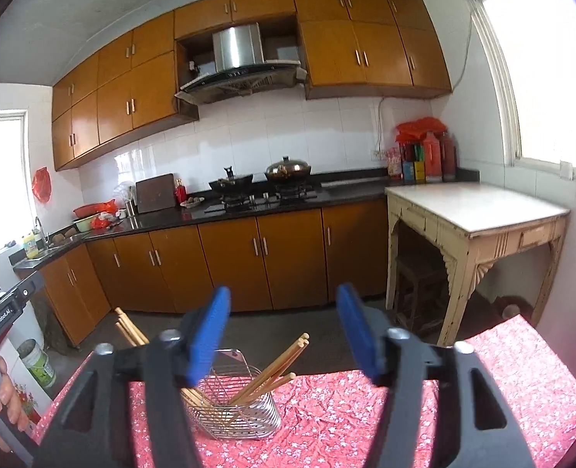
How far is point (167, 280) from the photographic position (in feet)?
4.889

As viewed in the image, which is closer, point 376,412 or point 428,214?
point 376,412

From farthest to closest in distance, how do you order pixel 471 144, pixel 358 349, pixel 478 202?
pixel 471 144, pixel 478 202, pixel 358 349

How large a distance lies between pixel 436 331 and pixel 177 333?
1.448m

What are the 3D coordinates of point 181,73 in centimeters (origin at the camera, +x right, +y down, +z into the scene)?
(-76.7, -116.4, 130.2)

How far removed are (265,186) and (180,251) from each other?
0.752 metres

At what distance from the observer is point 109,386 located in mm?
49

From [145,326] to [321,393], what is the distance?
1656 millimetres

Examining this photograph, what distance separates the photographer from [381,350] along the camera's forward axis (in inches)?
2.91

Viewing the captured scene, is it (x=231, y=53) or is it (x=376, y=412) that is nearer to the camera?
(x=376, y=412)

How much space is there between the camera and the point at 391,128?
1669 mm

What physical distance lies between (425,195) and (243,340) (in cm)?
129.0

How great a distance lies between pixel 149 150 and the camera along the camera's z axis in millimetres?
1746

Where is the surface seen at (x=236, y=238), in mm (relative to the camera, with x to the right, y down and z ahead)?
(-306, 24, 1382)

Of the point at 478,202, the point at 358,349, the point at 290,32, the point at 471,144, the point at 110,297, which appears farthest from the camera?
the point at 110,297

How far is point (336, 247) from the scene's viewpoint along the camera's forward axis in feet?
4.583

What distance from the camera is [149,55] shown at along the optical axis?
115.2 centimetres

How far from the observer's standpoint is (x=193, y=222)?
1.354 meters

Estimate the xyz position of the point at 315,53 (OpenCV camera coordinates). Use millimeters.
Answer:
(185, -1154, 1187)

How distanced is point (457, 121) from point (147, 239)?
238.8cm

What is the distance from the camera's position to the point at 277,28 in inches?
50.76

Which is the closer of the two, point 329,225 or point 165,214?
point 329,225

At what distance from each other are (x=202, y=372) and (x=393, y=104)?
2095mm
